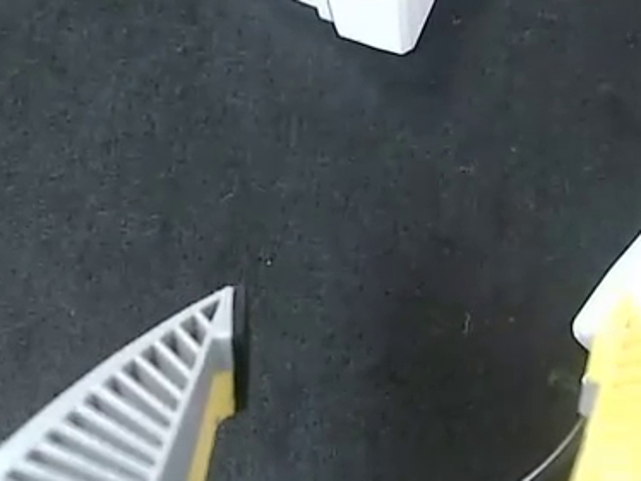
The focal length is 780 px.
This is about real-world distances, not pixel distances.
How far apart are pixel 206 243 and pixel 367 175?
42mm

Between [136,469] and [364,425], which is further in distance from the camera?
[364,425]

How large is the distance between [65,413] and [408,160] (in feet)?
0.36

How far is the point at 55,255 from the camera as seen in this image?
0.597ft

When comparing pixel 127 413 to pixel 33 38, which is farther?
pixel 33 38

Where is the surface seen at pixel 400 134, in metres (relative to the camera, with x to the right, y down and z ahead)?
(0.019, -0.026, 0.188)

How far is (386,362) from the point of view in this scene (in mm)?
177

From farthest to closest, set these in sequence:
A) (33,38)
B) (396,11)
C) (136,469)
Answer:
1. (33,38)
2. (396,11)
3. (136,469)

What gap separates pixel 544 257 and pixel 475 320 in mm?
22

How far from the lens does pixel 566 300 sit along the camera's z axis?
180mm

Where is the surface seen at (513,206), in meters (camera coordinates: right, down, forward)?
(0.045, -0.008, 0.184)

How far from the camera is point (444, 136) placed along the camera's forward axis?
18.8cm

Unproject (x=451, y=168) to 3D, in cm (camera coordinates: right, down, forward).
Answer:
(3.1, -1.7, 18.6)

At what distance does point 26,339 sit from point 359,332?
76 mm

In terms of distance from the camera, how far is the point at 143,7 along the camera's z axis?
0.19m

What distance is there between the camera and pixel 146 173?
186 millimetres

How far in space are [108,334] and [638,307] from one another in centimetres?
11.1

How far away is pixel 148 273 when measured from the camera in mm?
181

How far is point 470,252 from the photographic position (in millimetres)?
182

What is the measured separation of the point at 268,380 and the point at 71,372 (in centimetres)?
4.5

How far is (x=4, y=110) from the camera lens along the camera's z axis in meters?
0.19

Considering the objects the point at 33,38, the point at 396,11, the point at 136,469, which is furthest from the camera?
the point at 33,38

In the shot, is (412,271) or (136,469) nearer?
(136,469)
